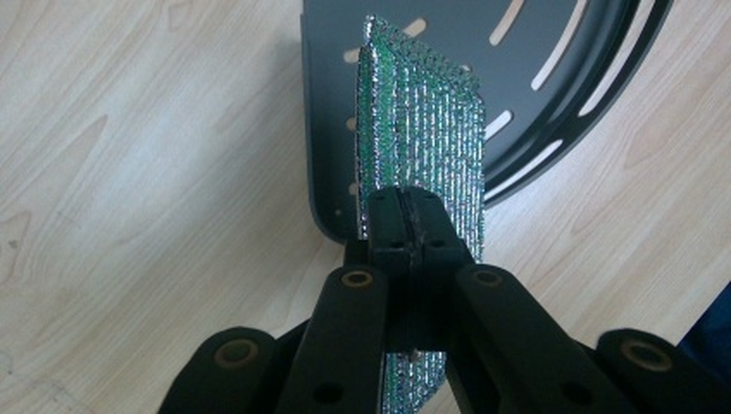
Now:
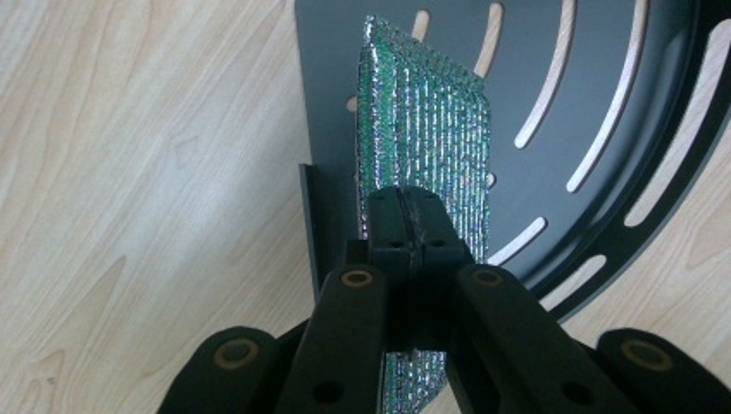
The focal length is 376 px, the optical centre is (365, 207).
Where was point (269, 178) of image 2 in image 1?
[261, 48]
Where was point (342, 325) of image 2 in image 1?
on the gripper
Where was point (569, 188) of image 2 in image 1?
[534, 86]
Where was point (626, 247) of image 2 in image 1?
[580, 127]
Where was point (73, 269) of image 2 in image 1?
[44, 124]
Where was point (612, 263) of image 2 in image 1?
[568, 140]
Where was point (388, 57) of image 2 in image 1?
moved
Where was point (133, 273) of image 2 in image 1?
[112, 133]
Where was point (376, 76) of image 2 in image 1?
moved
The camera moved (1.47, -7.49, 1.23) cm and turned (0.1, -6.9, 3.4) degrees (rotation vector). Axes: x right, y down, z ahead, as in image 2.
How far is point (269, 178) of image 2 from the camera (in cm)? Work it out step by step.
Same point in image 1: (261, 48)
Lens distortion: small
With the camera's turn undone = (261, 48) rotated by (-0.1, 6.9, -3.4) degrees = (300, 58)
Disparity in y = 58 - 178 = -120 px
Pixels from centre = 58 - 207 = -149 px
Depth = (focal length * move down - pixels from centre * move ahead) / disparity = (376 * (-7.49) - (-149) * 1.23) / (-120) = (-2816.24 - (-183.27)) / (-120) = -2632.97 / (-120) = 21.9 cm
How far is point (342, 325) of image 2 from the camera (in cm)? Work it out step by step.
Same point in image 1: it moves with the camera, so can't triangulate
Depth: about 6.2 cm
